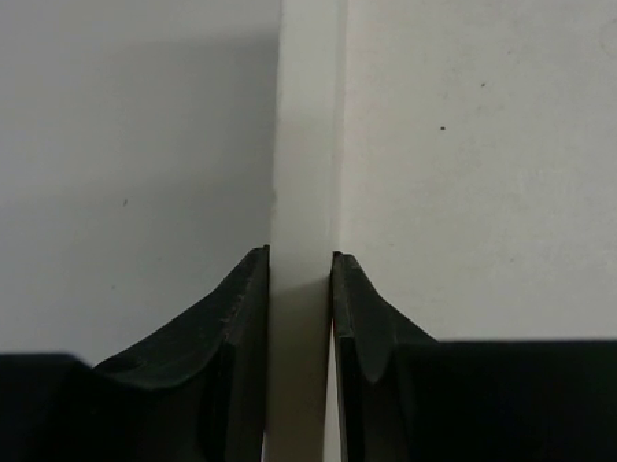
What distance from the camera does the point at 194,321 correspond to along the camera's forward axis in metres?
0.097

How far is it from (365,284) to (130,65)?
0.361 metres

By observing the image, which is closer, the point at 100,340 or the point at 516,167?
the point at 516,167

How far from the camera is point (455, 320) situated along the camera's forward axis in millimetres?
167

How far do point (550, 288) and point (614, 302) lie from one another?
0.020 m

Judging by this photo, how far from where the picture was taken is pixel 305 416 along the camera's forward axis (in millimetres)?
135

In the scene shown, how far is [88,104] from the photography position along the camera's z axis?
1.366 ft

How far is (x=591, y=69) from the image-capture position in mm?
161

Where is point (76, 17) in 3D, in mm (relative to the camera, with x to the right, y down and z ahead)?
(-182, -168, 414)

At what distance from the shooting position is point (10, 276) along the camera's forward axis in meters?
0.429

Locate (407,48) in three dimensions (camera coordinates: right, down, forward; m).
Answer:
(0.031, -0.057, 0.164)

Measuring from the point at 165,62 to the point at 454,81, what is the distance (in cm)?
30.2

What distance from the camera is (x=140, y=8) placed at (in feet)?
1.342

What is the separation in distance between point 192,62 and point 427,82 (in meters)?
0.286

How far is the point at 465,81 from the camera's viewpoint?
0.164m

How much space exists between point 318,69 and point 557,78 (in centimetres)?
7.9

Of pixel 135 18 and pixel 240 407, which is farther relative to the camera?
pixel 135 18

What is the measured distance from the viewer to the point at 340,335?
88mm

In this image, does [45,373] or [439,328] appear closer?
[45,373]

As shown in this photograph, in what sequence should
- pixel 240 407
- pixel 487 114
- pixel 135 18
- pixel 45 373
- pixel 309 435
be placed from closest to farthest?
pixel 45 373 → pixel 240 407 → pixel 309 435 → pixel 487 114 → pixel 135 18

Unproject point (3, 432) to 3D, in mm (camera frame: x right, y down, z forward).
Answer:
(-18, 12, 32)

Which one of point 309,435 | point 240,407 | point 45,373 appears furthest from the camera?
point 309,435

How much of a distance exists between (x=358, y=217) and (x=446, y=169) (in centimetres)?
3.1
